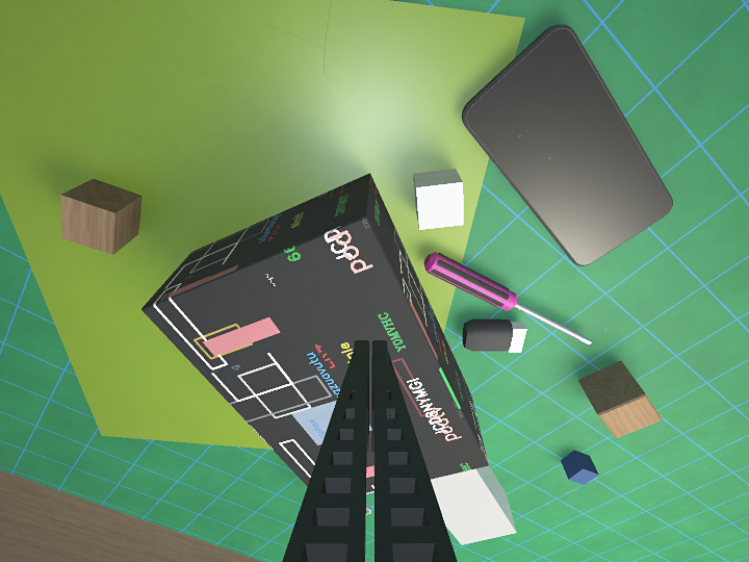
> To point directly at the block near (100, 215), which way does the arm need to shift in the wrist camera view, upward or downward? Answer in JSON.
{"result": "up"}
> How much left-right adjustment before the fingers are lined up with the plug in millimetres? Roughly is fine. Answer in JSON. Positive means right.
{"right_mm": 92}
> Measure how far the phone sits above or below the gripper's centerline in the wrist view. [millimetres] Roughly is fine. Answer in JSON. Use signs: + is down.
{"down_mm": -53}
> How far apart are the jaw tips and the screwdriver in millimetres? Roughly is fine. Answer in JSON.
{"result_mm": 151}
